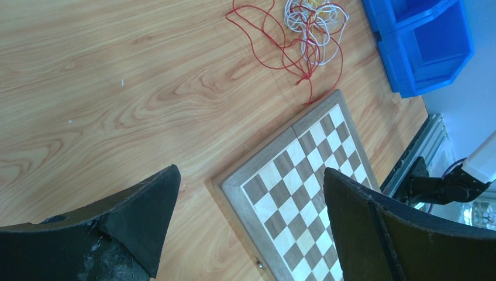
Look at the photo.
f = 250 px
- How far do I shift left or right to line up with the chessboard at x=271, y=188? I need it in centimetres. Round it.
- 3 cm right
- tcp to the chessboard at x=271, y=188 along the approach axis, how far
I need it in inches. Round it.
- 4 in
